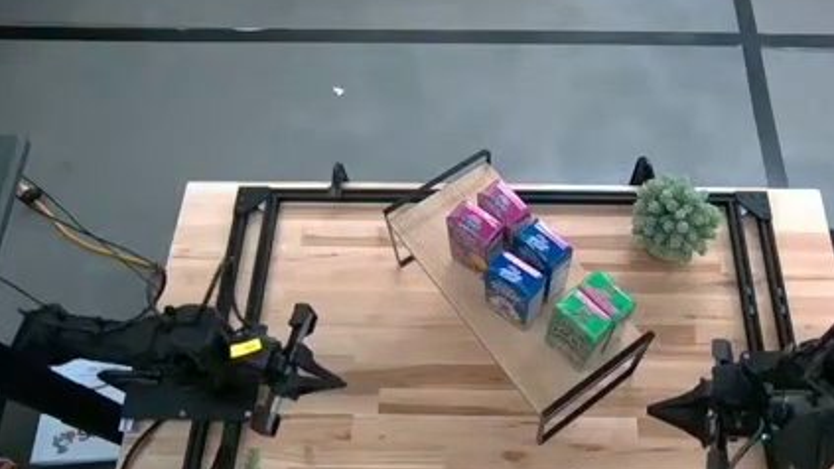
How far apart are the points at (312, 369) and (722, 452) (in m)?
0.524
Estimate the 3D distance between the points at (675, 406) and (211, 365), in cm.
60.7
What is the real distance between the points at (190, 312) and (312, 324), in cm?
17.3
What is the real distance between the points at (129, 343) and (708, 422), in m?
0.759
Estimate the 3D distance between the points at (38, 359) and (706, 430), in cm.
92.9
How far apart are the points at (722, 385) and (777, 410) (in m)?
0.075
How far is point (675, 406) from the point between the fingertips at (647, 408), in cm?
3.4
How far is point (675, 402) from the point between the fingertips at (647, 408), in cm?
3.7
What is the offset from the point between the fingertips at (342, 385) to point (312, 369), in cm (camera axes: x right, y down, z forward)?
-3.9, -2.2, -0.5
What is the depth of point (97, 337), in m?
0.860
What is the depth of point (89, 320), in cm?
87.2
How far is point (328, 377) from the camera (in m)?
0.848
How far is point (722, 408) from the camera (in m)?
0.686
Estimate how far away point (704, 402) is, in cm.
75.8
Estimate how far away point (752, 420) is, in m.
0.656
